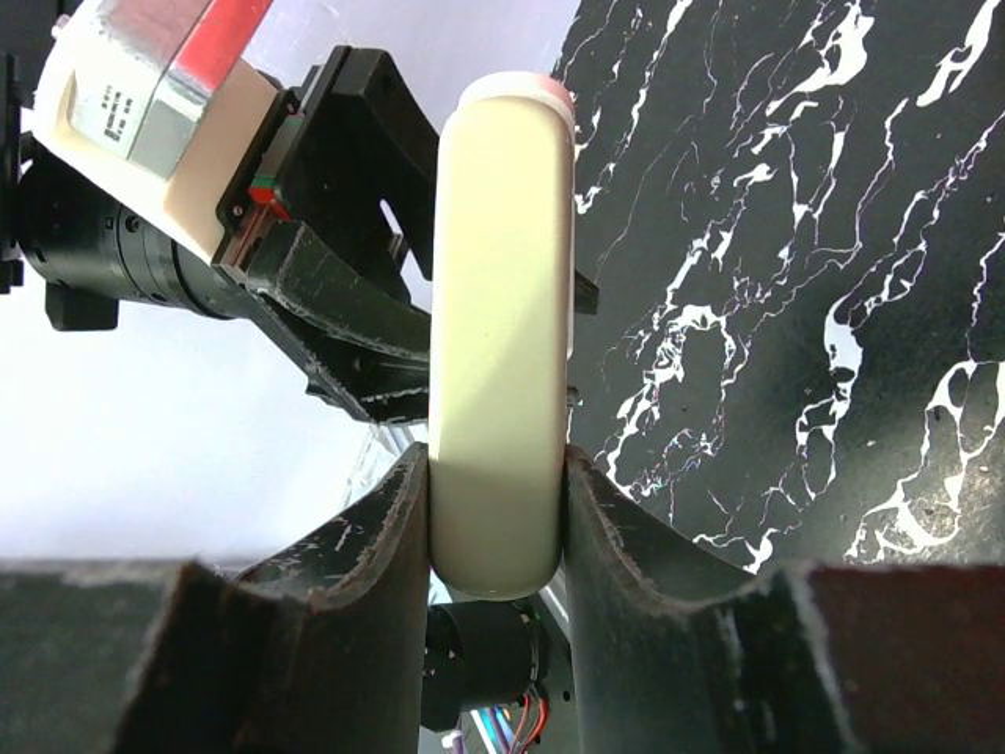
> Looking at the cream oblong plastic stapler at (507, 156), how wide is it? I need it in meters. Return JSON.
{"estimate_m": 0.028}
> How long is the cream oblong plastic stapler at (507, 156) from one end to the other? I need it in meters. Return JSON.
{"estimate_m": 0.111}
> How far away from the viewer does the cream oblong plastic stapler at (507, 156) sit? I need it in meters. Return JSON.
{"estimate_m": 0.124}
